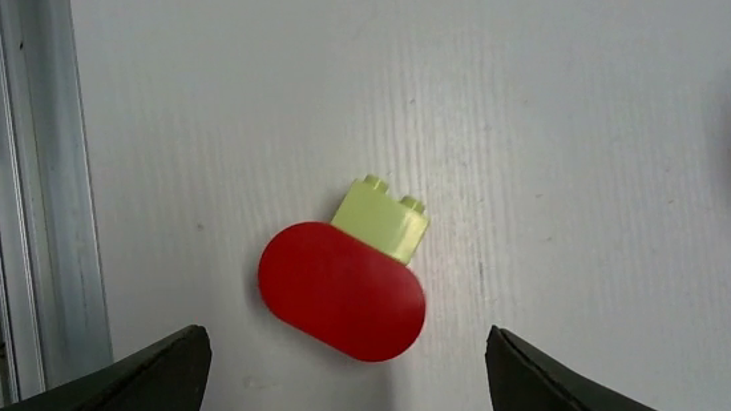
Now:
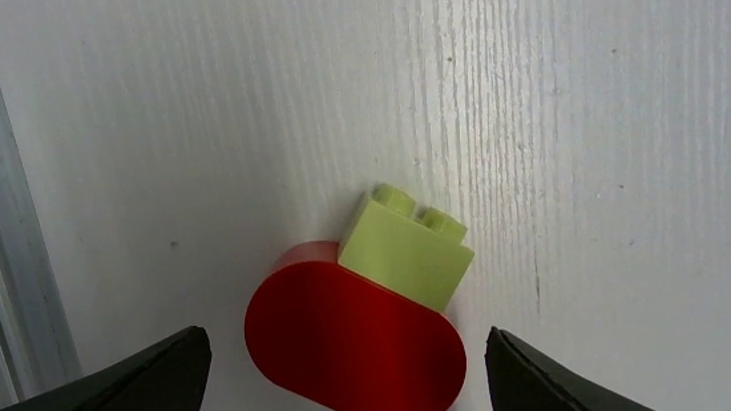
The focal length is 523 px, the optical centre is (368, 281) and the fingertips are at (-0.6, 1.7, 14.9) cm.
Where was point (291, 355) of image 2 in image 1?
[293, 294]
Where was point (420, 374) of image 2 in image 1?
[391, 313]
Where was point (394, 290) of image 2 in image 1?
[371, 245]
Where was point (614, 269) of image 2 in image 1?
[538, 258]
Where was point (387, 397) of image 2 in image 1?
[365, 330]
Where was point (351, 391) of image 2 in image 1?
[338, 324]
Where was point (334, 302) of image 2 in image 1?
[326, 252]
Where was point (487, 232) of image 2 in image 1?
[440, 225]
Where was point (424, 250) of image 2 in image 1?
[394, 217]
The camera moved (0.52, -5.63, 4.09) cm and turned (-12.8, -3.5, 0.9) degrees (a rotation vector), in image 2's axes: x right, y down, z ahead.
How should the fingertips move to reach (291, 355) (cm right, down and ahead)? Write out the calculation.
In image 1: (293, 294)
Lens distortion: small
Corrected for the turn = (293, 294) rotated by (12.8, 3.5, -0.9) degrees = (324, 177)
Parallax in y = 177 - 355 = -178 px
Pixels from centre = 177 - 281 = -104 px
Depth = (focal length * move down - pixels from centre * move ahead) / parallax = (523 * (-5.63) - (-104) * 4.09) / (-178) = (-2944.49 - (-425.36)) / (-178) = -2519.13 / (-178) = 14.2 cm
Right of the camera = (x - centre x) * depth / focal length = (291 - 368) * 14.2 / 523 = -2.1 cm
Down from the camera = (y - centre y) * depth / focal length = (355 - 281) * 14.2 / 523 = 2.0 cm
From the fingertips = (right, down, depth) - fingertips = (-2.1, 2.0, 14.2) - (-0.6, 1.7, 14.9) = (-1.5, 0.3, -0.7) cm
Would the fingertips close on that exact spot? yes
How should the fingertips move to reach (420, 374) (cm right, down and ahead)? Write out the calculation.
In image 1: (391, 313)
Lens distortion: small
Corrected for the turn = (391, 313) rotated by (12.8, 3.5, -0.9) degrees = (423, 195)
Parallax in y = 195 - 374 = -179 px
Pixels from centre = 195 - 281 = -86 px
Depth = (focal length * move down - pixels from centre * move ahead) / parallax = (523 * (-5.63) - (-86) * 4.09) / (-179) = (-2944.49 - (-351.74)) / (-179) = -2592.75 / (-179) = 14.5 cm
Right of the camera = (x - centre x) * depth / focal length = (420 - 368) * 14.5 / 523 = 1.4 cm
Down from the camera = (y - centre y) * depth / focal length = (374 - 281) * 14.5 / 523 = 2.6 cm
From the fingertips = (right, down, depth) - fingertips = (1.4, 2.6, 14.5) - (-0.6, 1.7, 14.9) = (2.0, 0.9, -0.4) cm
Would the fingertips close on that exact spot? maybe
